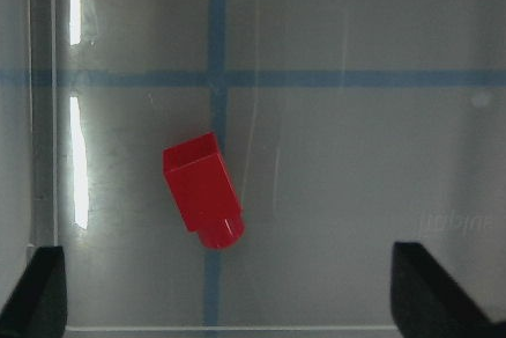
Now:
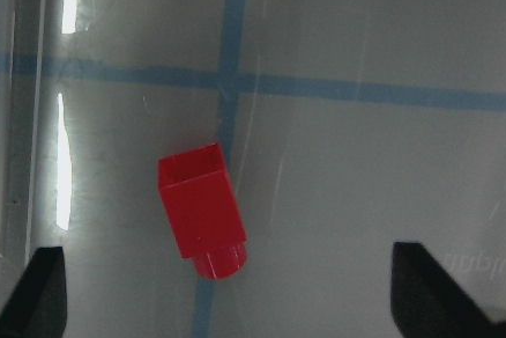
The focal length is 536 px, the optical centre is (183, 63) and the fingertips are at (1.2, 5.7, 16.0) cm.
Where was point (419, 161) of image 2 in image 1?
[393, 135]
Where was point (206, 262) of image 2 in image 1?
[209, 234]
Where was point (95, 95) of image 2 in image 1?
[104, 99]
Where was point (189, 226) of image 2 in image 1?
[192, 203]
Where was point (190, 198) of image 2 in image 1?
[190, 179]
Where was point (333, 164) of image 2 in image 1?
[317, 143]
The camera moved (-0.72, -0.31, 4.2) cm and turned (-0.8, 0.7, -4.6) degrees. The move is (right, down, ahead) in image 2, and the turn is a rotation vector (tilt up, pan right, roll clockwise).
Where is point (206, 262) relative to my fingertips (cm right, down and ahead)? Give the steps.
In image 1: (209, 234)
Lens distortion: small
Corrected for the turn = (209, 234) rotated by (0.8, -0.7, 4.6) degrees = (189, 227)
Shift in y = 227 - 262 = -35 px
Pixels from centre = 227 - 63 = 164 px
Depth = (focal length × move down - pixels from centre × move ahead) / shift = (536 × (-0.31) - 164 × 4.2) / (-35) = (-166.16 - 688.8) / (-35) = -854.96 / (-35) = 24.4 cm
Right of the camera = (x - centre x) × depth / focal length = (206 - 183) × 24.4 / 536 = 1.0 cm
Down from the camera = (y - centre y) × depth / focal length = (262 - 63) × 24.4 / 536 = 9.1 cm
Offset = (right, down, depth) - fingertips = (1.0, 9.1, 24.4) - (1.2, 5.7, 16.0) = (-0.2, 3.4, 8.4) cm
Between the fingers? no
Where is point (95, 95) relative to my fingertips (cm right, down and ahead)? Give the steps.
In image 1: (104, 99)
Lens distortion: small
Corrected for the turn = (104, 99) rotated by (0.8, -0.7, 4.6) degrees = (95, 85)
Shift in y = 85 - 95 = -10 px
Pixels from centre = 85 - 63 = 22 px
Depth = (focal length × move down - pixels from centre × move ahead) / shift = (536 × (-0.31) - 22 × 4.2) / (-10) = (-166.16 - 92.4) / (-10) = -258.56 / (-10) = 25.9 cm
Right of the camera = (x - centre x) × depth / focal length = (95 - 183) × 25.9 / 536 = -4.3 cm
Down from the camera = (y - centre y) × depth / focal length = (95 - 63) × 25.9 / 536 = 1.5 cm
Offset = (right, down, depth) - fingertips = (-4.3, 1.5, 25.9) - (1.2, 5.7, 16.0) = (-5.5, -4.2, 9.9) cm
Between the fingers? no
